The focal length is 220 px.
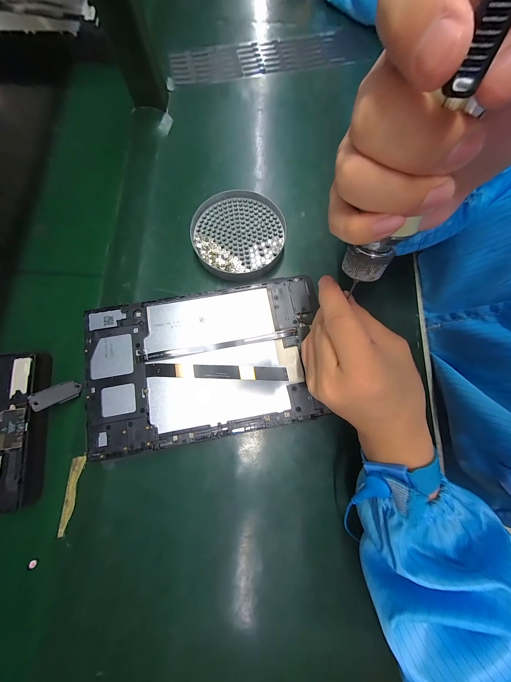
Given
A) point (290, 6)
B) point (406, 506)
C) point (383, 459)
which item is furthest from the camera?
point (290, 6)

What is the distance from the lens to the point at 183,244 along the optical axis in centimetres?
27.8

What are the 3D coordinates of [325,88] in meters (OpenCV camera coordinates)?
(0.109, -0.388, 0.337)

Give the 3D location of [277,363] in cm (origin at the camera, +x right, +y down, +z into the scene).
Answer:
(2.3, 2.3, 22.5)

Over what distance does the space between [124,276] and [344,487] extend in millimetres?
348

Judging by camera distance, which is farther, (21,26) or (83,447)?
(21,26)

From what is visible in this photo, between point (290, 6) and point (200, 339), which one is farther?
point (290, 6)

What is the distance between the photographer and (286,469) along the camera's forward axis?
22.7cm

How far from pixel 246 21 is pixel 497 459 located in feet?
2.288

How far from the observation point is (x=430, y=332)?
255 mm

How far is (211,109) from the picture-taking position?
0.332 m

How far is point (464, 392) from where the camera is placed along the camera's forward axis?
198 mm

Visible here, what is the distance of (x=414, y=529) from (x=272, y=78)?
0.580 metres

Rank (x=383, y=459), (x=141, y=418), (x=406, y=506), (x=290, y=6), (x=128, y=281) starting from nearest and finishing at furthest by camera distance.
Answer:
1. (x=406, y=506)
2. (x=383, y=459)
3. (x=141, y=418)
4. (x=128, y=281)
5. (x=290, y=6)

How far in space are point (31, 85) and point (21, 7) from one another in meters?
0.097

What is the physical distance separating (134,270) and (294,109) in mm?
332

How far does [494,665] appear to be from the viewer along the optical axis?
0.115 meters

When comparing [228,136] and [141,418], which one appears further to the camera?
[228,136]

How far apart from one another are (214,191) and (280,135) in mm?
128

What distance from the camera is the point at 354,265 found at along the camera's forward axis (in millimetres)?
137

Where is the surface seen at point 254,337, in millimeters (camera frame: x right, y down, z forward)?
(-1, -3, 229)

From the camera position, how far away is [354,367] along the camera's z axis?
12.7 centimetres

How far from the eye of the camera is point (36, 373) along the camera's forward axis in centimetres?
22.7
